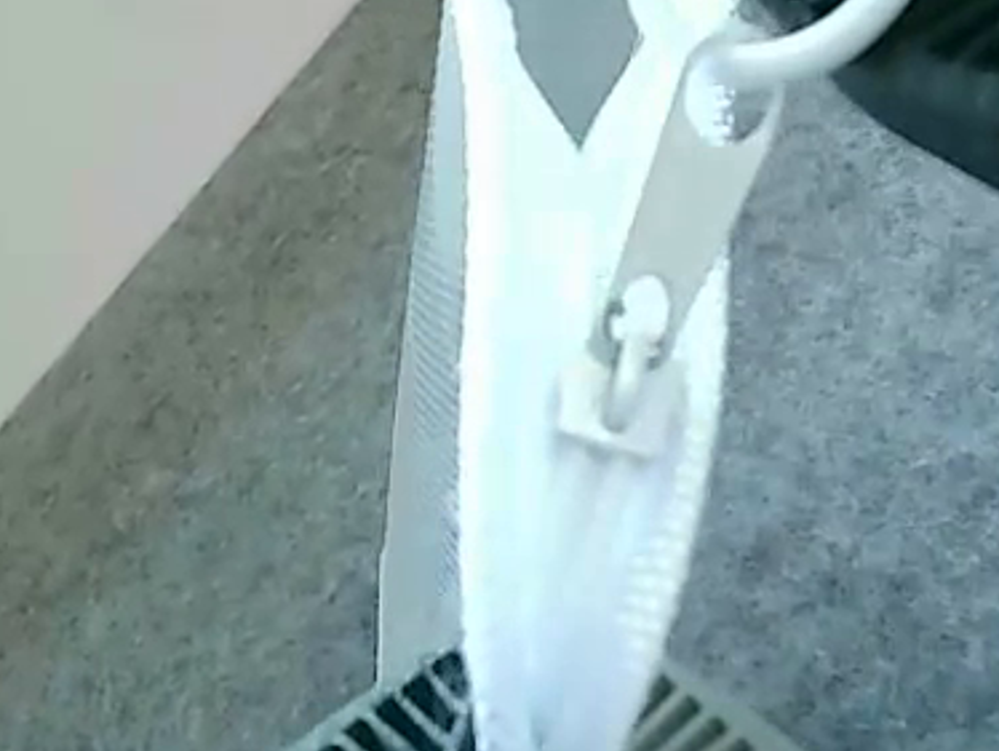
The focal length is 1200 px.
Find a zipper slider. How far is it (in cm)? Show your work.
Position in the image: (626, 394)
Edges: (601, 448), (735, 96)
Size in the image = sqrt((735 - 601)^2 + (448 - 96)^2) = 377 px
True size: about 3.4 cm
Depth = focal length * true size / size in the image = 1200 * 3.4 / 377 = 10.8 cm
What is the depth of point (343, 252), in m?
0.409
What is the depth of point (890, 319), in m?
0.305
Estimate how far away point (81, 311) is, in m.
0.448
